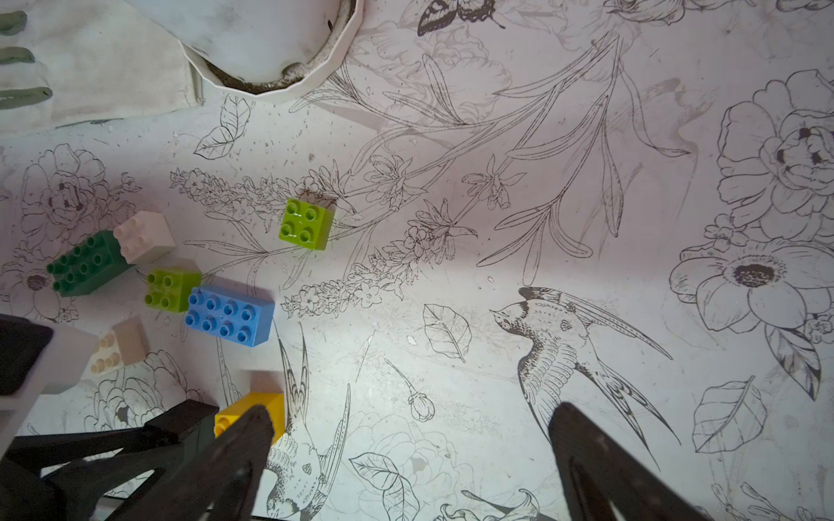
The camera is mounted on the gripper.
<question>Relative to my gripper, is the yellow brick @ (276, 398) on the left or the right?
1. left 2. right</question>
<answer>1</answer>
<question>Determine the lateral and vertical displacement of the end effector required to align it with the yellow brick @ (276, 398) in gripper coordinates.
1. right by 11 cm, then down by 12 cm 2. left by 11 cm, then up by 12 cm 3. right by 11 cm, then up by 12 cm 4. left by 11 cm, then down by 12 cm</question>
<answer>4</answer>
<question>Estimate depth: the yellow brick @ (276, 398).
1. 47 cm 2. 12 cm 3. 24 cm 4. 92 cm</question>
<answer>3</answer>
